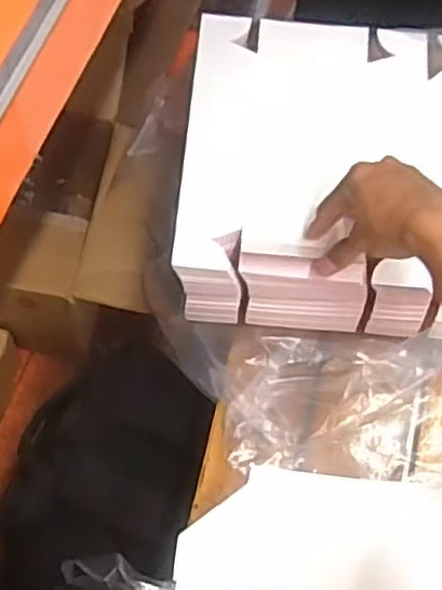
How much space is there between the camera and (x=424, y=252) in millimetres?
506

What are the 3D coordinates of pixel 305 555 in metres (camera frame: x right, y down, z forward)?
(0.077, 0.237, 0.625)

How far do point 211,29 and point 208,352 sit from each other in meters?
0.327

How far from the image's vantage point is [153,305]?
836 mm

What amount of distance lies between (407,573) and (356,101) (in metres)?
0.460

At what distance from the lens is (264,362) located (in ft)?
2.334

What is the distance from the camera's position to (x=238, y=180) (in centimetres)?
70.8

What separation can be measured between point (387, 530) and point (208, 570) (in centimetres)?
16.9

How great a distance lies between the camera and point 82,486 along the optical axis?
744 mm

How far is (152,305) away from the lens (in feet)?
2.748

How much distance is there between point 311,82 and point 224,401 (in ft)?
1.089

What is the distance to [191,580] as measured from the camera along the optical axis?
1.966 ft

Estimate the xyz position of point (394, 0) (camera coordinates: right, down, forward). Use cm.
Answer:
(20.1, -33.3, 90.6)

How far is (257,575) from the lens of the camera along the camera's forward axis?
2.023ft

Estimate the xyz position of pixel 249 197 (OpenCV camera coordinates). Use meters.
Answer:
(0.026, -0.088, 0.700)

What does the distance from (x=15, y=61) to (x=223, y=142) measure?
0.334 meters

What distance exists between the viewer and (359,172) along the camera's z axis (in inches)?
23.00

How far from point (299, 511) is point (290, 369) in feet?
0.462
